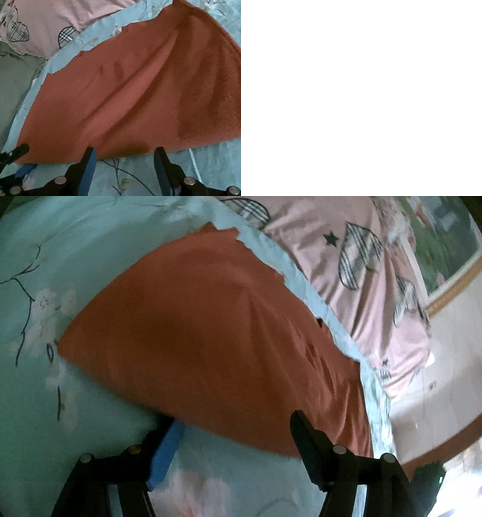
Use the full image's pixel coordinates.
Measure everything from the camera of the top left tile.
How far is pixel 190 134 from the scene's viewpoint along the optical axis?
12.7 cm

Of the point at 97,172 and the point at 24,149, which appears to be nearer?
the point at 97,172

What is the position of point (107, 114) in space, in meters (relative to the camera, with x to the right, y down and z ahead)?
(-0.018, 0.023, 0.217)

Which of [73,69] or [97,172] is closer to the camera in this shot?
[97,172]

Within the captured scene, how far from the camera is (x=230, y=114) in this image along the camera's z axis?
0.107 metres

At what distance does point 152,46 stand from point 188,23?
0.078m

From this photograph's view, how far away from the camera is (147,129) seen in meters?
0.165

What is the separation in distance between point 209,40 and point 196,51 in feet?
0.084

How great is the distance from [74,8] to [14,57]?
426mm

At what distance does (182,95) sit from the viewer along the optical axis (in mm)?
160

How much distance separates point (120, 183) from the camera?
0.500 ft

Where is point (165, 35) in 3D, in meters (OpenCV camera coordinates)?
(0.080, -0.116, 0.262)

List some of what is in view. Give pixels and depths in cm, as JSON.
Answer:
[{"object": "rust-orange garment", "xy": [151, 91], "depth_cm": 19.7}]

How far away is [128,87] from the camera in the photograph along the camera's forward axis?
0.222m

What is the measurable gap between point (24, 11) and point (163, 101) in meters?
0.690

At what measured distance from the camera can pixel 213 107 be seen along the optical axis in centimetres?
12.4

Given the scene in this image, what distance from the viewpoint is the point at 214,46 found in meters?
0.156

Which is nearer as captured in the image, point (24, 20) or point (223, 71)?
point (223, 71)
